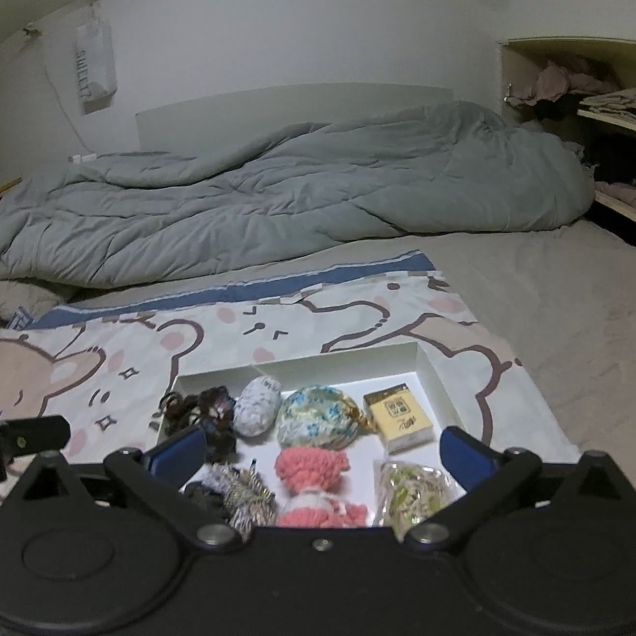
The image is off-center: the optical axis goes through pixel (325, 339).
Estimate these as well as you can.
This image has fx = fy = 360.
Question: Identify the green-patterned packet and give its position relative to the camera as x, y, z in centimetres, using the axes x right, y down, z forward.
Answer: (7.5, 13.9, 29.5)

Question: where is the floral pouch relative to the camera? answer as x, y, z in centimetres, using x right, y down, z forward.
Answer: (-0.9, 8.8, 37.8)

